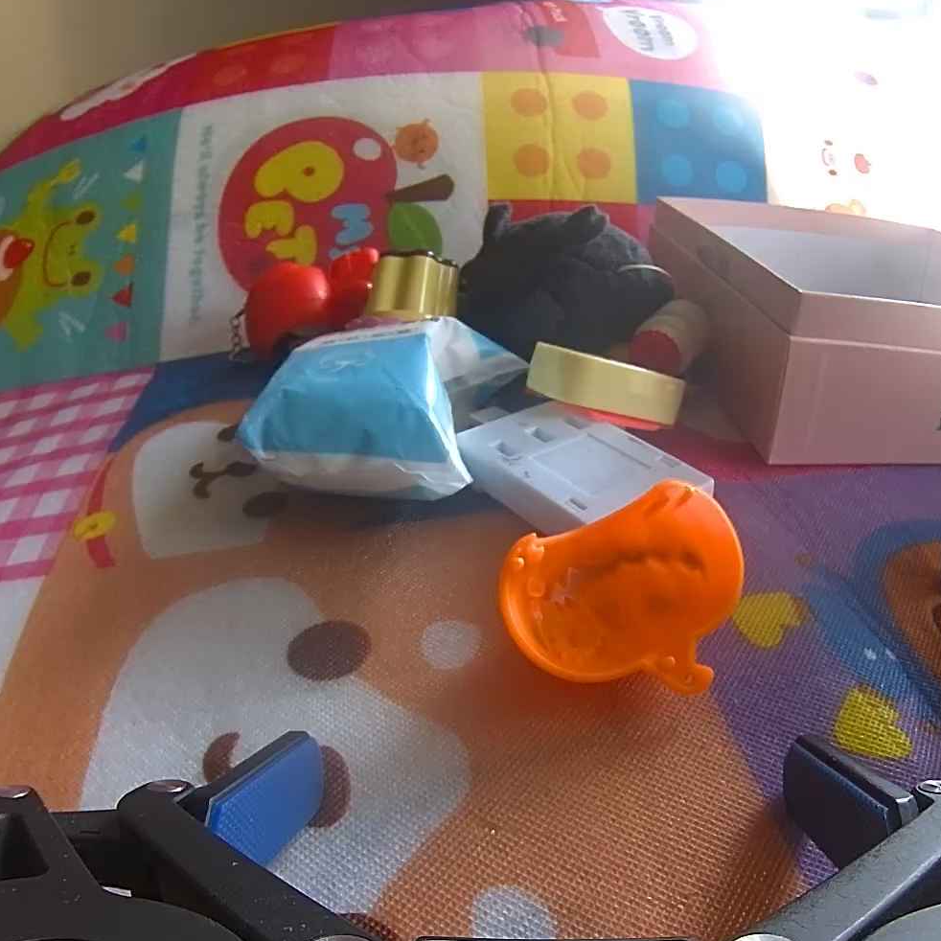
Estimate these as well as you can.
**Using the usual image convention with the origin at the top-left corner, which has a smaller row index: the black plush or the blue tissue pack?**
The black plush.

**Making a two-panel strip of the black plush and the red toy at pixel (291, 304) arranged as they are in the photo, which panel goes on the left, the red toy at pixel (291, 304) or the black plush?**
The red toy.

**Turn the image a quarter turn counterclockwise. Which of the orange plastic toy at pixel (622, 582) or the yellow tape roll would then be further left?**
The yellow tape roll.

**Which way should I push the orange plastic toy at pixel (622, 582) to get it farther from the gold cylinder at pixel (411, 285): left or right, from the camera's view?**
Right.

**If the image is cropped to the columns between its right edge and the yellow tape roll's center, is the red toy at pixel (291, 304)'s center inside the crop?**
No.

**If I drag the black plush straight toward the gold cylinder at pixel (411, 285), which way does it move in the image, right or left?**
Left.

